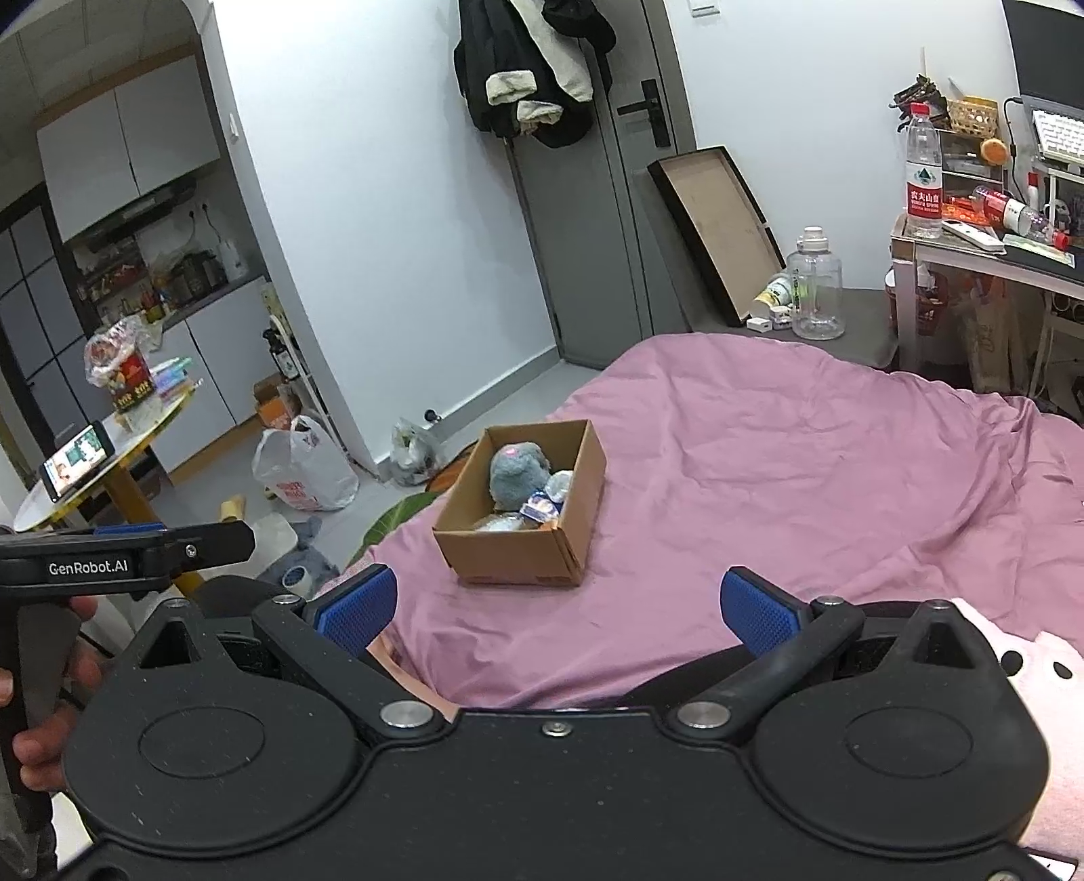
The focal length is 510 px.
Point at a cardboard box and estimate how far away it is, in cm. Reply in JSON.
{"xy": [551, 558], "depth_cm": 52.4}
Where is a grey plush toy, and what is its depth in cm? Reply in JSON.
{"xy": [517, 469], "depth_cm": 61.3}
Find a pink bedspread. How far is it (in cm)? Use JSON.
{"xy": [792, 463], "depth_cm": 60.9}
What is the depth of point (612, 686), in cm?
42.7
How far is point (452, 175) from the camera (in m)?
1.533
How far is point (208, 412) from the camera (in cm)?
215.2
